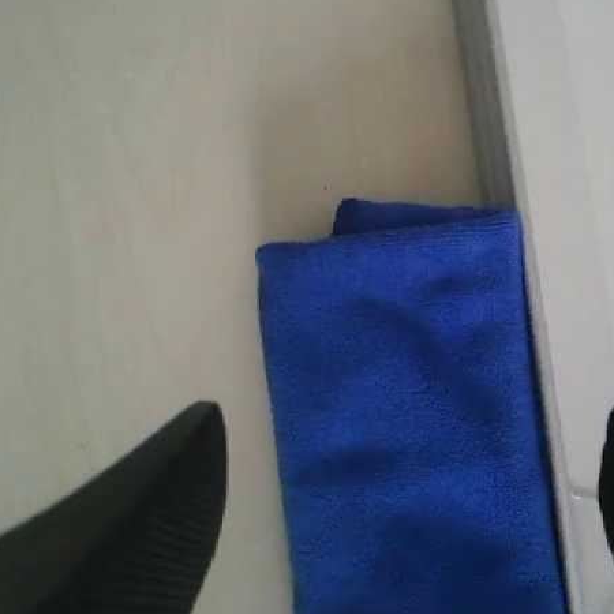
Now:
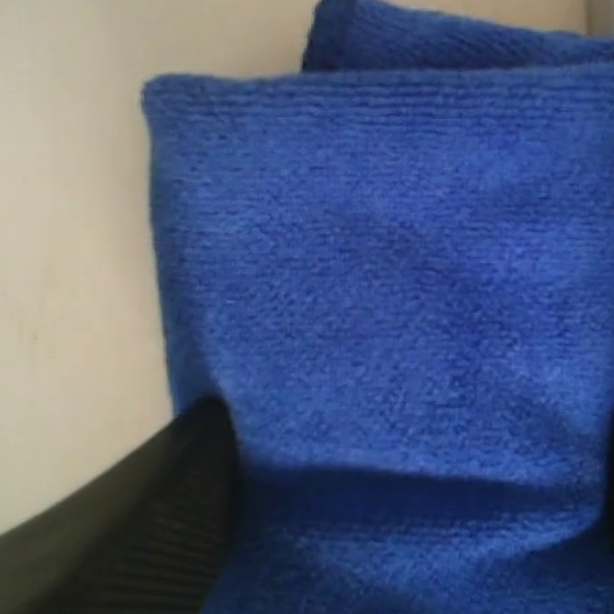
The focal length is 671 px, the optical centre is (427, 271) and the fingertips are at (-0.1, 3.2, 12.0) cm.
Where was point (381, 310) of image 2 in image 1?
[383, 344]
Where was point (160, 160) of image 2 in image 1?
[267, 282]
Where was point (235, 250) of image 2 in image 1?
[308, 322]
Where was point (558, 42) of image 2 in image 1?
[455, 212]
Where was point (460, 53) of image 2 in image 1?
[409, 220]
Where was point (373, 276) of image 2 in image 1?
[378, 327]
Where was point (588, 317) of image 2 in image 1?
[488, 340]
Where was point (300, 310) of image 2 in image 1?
[343, 349]
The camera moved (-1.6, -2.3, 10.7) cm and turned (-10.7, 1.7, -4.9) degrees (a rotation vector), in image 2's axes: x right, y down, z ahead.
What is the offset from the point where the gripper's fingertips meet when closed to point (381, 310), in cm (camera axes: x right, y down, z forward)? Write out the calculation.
In image 1: (383, 344)
Lens distortion: small
With the camera's turn undone = (383, 344) rotated by (10.7, -1.7, 4.9) degrees = (362, 214)
Disparity in y = 214 - 310 = -96 px
Pixels from centre = 214 - 271 = -57 px
Depth = (focal length * move down - pixels from centre * move ahead) / disparity = (671 * (-2.3) - (-57) * 10.7) / (-96) = (-1543.3 - (-609.9)) / (-96) = -933.4 / (-96) = 9.7 cm
Right of the camera = (x - centre x) * depth / focal length = (381 - 427) * 9.7 / 671 = -0.7 cm
Down from the camera = (y - centre y) * depth / focal length = (310 - 271) * 9.7 / 671 = 0.6 cm
Offset = (right, down, depth) - fingertips = (-0.7, 0.6, 9.7) - (-0.1, 3.2, 12.0) = (-0.6, -2.6, -2.3) cm
Would the fingertips close on that exact spot? no
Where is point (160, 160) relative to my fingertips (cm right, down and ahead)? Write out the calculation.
In image 1: (267, 282)
Lens distortion: small
With the camera's turn undone = (267, 282) rotated by (10.7, -1.7, 4.9) degrees = (248, 140)
Disparity in x = 248 - 160 = 88 px
Pixels from centre = 248 - 427 = -179 px
Depth = (focal length * move right - pixels from centre * move ahead) / disparity = (671 * (-1.6) - (-179) * 10.7) / 88 = (-1073.6 - (-1915.3)) / 88 = 841.7 / 88 = 9.6 cm
Right of the camera = (x - centre x) * depth / focal length = (160 - 427) * 9.6 / 671 = -3.8 cm
Down from the camera = (y - centre y) * depth / focal length = (160 - 271) * 9.6 / 671 = -1.6 cm
Offset = (right, down, depth) - fingertips = (-3.8, -1.6, 9.6) - (-0.1, 3.2, 12.0) = (-3.7, -4.8, -2.4) cm
Would the fingertips close on that exact spot? no
